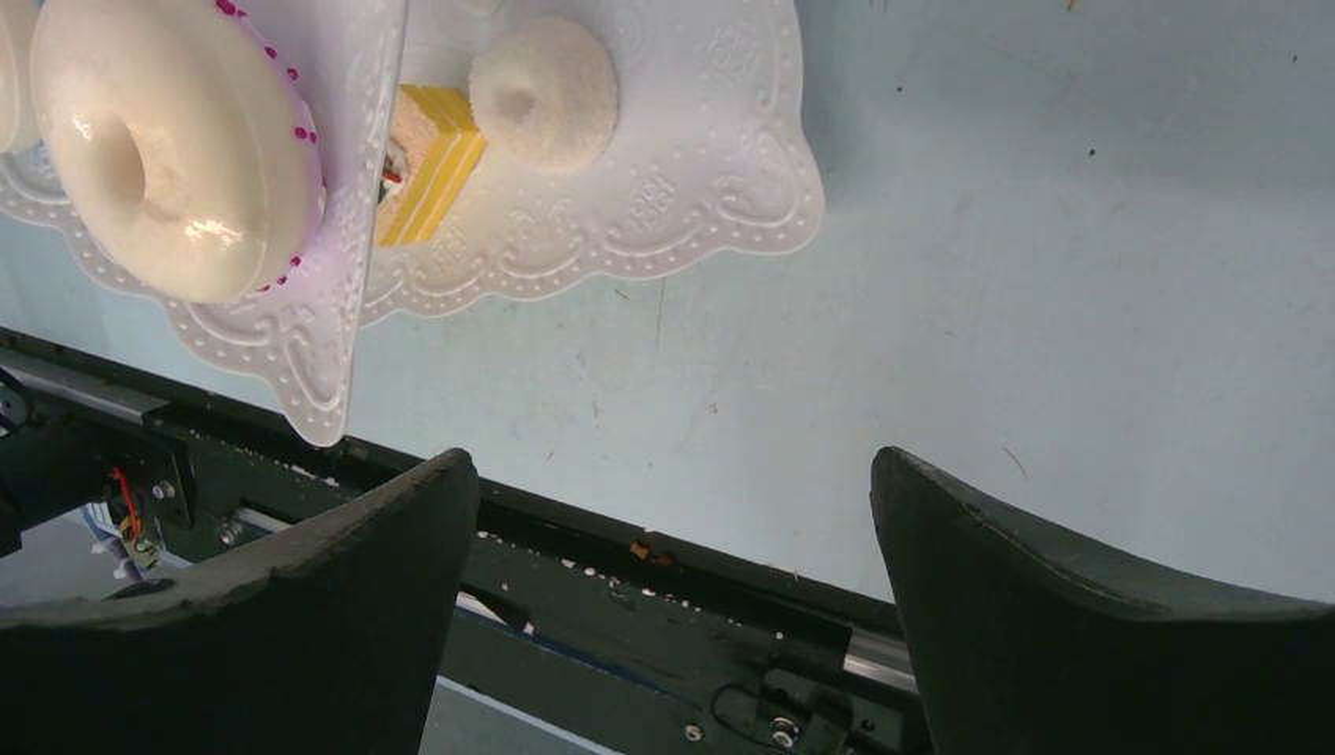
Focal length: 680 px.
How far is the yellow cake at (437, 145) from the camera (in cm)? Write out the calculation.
True size ≈ 6.6 cm
Opposite edges: (423, 241), (446, 89)
Size in the image = √((446 − 423)² + (241 − 89)²) = 154 px
Distance = focal length × true size / size in the image = 680 × 6.6 / 154 = 29.1 cm
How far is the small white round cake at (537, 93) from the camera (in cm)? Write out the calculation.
True size ≈ 5.5 cm
Opposite edges: (469, 93), (617, 93)
Size in the image = 617 − 469 = 148 px
Distance = focal length × true size / size in the image = 680 × 5.5 / 148 = 25.3 cm
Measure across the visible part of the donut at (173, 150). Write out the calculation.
True size ≈ 6.2 cm
Opposite edges: (49, 151), (317, 151)
Size in the image = 317 − 49 = 268 px
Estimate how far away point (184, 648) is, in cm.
6.2
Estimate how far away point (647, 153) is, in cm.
26.5
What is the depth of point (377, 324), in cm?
35.3
